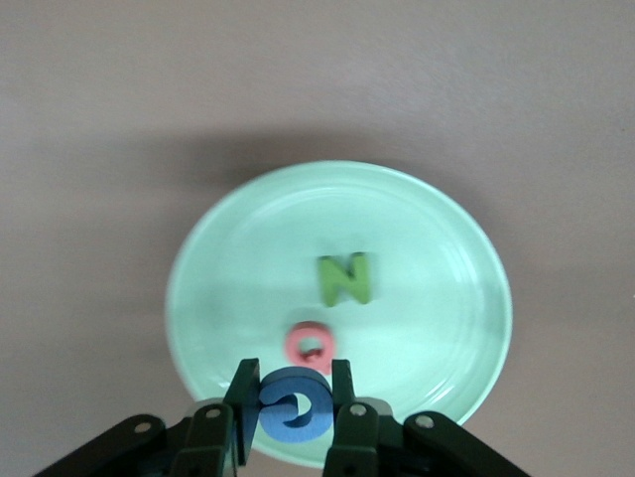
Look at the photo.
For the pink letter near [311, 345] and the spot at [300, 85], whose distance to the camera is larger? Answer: the pink letter near [311, 345]
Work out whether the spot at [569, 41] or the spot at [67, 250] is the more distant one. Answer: the spot at [67, 250]
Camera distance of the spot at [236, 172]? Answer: 0.226 metres
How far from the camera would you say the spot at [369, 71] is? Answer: 0.206 metres
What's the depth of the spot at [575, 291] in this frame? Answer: 0.234 metres
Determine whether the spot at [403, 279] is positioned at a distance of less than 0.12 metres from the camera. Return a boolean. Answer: false
